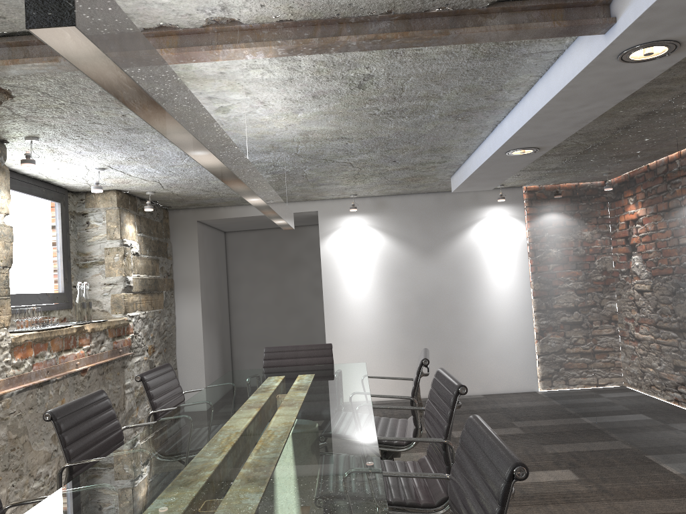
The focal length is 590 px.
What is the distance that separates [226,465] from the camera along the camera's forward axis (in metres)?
1.79

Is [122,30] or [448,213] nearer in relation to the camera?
[122,30]

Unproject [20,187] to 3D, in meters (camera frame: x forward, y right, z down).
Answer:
(4.13, -2.24, -0.48)

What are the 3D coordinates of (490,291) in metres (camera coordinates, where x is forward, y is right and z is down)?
(6.23, 1.55, 0.36)

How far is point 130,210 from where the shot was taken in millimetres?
5214

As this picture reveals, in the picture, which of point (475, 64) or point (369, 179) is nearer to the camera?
point (475, 64)

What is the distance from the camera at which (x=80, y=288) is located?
14.1 ft

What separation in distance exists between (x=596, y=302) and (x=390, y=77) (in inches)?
110

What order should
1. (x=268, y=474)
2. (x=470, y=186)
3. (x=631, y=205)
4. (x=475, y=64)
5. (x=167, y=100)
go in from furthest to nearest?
(x=470, y=186) → (x=631, y=205) → (x=475, y=64) → (x=268, y=474) → (x=167, y=100)

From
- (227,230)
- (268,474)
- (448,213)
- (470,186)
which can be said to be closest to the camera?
(268,474)

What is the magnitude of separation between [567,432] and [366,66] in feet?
11.0

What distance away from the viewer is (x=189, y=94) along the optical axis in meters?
1.48

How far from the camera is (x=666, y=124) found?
3404 millimetres

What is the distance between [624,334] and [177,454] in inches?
130

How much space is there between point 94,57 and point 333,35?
4.08 ft

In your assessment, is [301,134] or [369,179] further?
[369,179]

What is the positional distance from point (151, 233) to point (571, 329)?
155 inches

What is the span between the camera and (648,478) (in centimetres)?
344

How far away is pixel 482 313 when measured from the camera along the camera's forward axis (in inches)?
245

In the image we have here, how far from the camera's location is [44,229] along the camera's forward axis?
4.47 metres

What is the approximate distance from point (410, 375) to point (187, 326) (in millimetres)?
2408

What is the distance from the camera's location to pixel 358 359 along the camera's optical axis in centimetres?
622

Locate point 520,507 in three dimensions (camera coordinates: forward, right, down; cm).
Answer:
(313, 93, 132)
